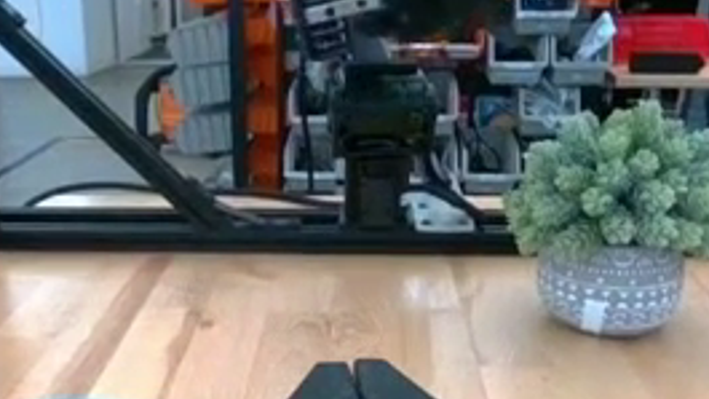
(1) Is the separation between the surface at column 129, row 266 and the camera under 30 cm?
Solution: No.
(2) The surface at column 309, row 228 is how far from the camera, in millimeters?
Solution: Maybe 736 mm.
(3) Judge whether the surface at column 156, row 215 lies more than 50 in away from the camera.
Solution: No.
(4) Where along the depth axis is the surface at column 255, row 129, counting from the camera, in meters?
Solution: The camera is 2.589 m from the surface at column 255, row 129.
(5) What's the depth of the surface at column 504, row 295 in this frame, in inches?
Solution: Maybe 25.3 in.
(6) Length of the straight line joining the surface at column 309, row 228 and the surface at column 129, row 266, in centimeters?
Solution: Straight line: 15.4 cm.
